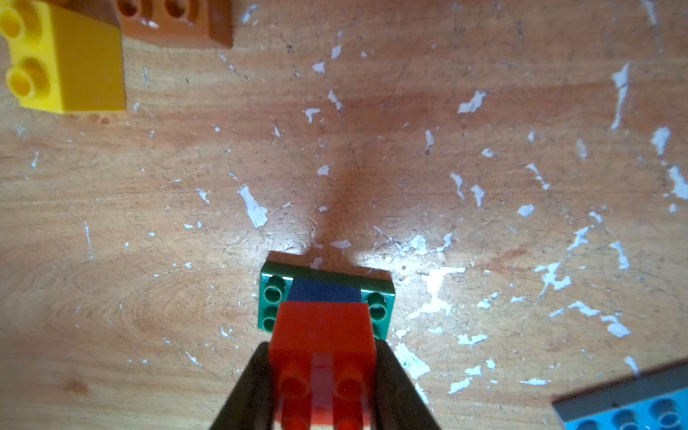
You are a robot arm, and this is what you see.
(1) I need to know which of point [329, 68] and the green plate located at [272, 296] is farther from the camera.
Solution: the green plate located at [272, 296]
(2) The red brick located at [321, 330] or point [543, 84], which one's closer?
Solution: the red brick located at [321, 330]
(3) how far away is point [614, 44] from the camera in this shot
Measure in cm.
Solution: 10.3 cm
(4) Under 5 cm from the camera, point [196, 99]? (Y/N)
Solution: N
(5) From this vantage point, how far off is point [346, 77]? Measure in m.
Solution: 0.106 m
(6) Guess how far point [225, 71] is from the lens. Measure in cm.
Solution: 10.6 cm
